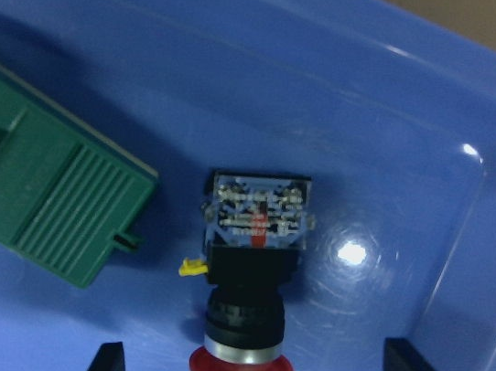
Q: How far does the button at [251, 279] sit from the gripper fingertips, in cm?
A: Around 3.3 centimeters.
